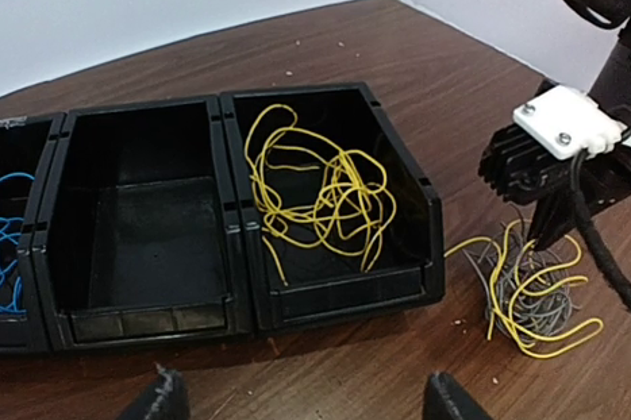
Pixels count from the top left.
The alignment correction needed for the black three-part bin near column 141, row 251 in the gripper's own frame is 121 millimeters left and 106 millimeters down.
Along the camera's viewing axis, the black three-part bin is 319 millimeters out.
